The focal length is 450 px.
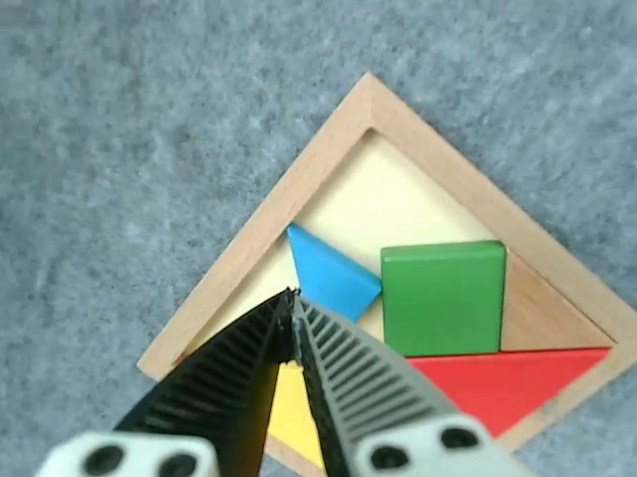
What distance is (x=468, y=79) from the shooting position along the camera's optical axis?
0.123 metres

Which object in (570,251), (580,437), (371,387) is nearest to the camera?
(371,387)

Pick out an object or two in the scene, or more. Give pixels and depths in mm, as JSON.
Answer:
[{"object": "tray floor", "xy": [383, 198], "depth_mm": 134}, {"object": "red triangle", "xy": [507, 381], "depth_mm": 145}, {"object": "blue triangle", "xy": [333, 279], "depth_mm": 136}, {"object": "green square", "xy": [443, 299], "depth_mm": 137}]

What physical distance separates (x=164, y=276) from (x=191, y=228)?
0.021 meters

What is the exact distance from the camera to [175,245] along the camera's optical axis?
0.147 m

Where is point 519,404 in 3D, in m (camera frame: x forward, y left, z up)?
(0.149, -0.066, -0.055)

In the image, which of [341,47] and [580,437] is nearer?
[341,47]

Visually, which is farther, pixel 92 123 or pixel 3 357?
pixel 3 357

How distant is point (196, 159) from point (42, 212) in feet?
0.182

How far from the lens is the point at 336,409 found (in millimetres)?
84

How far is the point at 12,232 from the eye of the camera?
0.490 ft

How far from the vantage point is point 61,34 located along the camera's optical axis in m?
0.125

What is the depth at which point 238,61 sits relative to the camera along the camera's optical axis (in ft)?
0.411

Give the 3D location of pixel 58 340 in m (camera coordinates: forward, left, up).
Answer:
(0.164, 0.094, -0.037)

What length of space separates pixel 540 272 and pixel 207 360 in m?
0.098

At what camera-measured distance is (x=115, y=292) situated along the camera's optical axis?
155 mm

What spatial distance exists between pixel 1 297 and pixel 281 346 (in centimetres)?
11.0

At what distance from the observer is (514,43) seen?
119 mm
